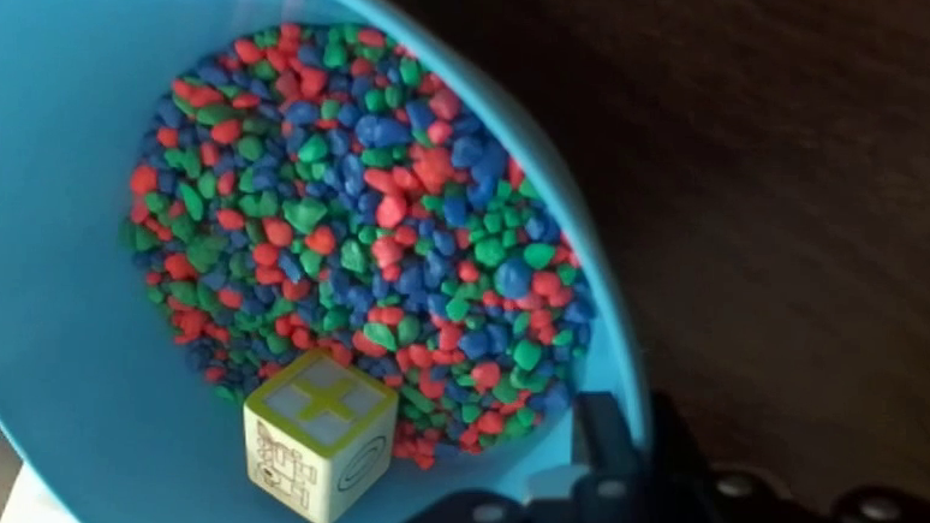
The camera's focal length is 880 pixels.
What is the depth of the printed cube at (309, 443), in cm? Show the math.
Actual size ≈ 4.3 cm
Edges: (274, 498), (358, 371)
Size in pixels = √((358 - 274)² + (498 - 371)²) = 152 px
Depth = focal length · actual size / size in pixels = 880 · 4.3 / 152 = 24.9 cm
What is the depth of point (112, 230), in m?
0.246
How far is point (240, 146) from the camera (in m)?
0.228
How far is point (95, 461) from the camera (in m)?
0.238
